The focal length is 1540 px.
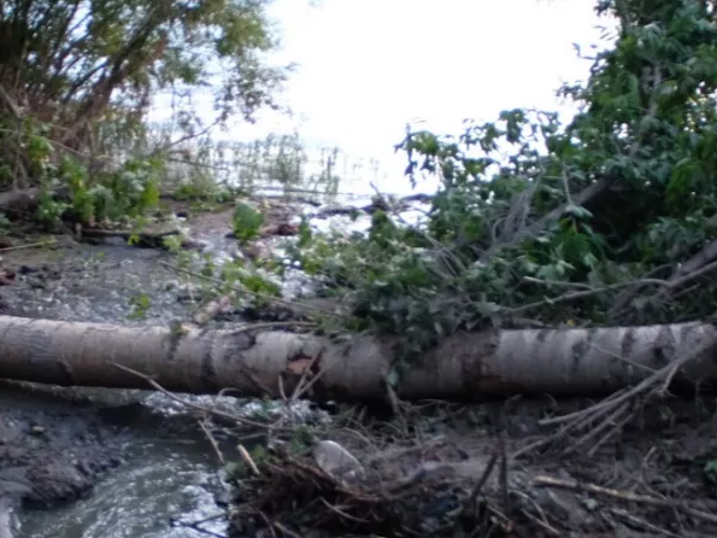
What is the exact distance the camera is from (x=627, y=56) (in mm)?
9587

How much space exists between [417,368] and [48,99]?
22.5 feet

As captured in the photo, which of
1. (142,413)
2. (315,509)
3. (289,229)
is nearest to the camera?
(315,509)

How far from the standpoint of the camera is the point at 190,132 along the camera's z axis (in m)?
14.5

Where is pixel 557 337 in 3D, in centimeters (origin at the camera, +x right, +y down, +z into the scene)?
(96, 33, 748)

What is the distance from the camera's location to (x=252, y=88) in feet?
48.4

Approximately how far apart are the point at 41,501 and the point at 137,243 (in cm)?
464

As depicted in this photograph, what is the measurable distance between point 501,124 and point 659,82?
38.2 inches

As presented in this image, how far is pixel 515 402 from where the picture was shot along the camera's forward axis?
24.7 ft

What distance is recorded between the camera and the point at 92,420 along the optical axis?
26.8ft

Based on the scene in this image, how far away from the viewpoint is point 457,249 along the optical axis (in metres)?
8.45

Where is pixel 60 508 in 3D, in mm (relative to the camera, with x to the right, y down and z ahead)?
(-1384, 1112, 7090)

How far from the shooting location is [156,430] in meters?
8.11

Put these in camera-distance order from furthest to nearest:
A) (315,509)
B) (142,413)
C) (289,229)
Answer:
1. (289,229)
2. (142,413)
3. (315,509)

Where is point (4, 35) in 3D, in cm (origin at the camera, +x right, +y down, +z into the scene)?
(-301, -198, 1314)

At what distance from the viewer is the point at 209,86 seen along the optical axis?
14.7 meters

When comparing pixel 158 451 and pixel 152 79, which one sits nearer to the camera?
pixel 158 451

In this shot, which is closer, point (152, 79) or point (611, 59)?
point (611, 59)

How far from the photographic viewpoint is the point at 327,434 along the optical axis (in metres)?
7.36

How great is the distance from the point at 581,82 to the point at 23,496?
4770 mm

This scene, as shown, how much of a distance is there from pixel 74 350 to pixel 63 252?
3.13 metres

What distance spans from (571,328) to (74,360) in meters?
2.67
